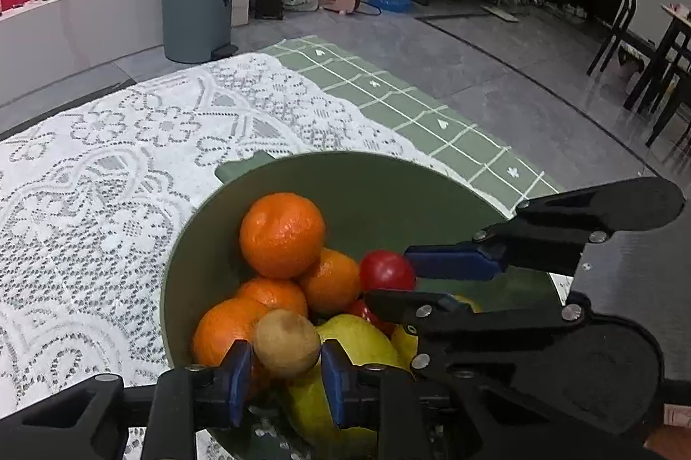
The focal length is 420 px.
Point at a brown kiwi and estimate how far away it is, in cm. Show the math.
Location: (287, 345)
Endpoints: (264, 315), (307, 371)
Span in the image = √((307 − 264)² + (371 − 315)²) = 71 px
True span ≈ 2.7 cm
Depth = focal length × true span / span in the image = 420 × 2.7 / 71 = 16.0 cm
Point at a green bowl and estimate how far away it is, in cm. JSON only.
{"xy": [398, 192], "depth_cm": 25.0}
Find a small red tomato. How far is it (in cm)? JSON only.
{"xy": [388, 270], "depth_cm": 20.6}
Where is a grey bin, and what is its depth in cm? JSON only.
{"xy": [195, 4], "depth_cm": 116.2}
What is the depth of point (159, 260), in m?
0.276
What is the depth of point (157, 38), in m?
1.371
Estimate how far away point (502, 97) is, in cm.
145.1
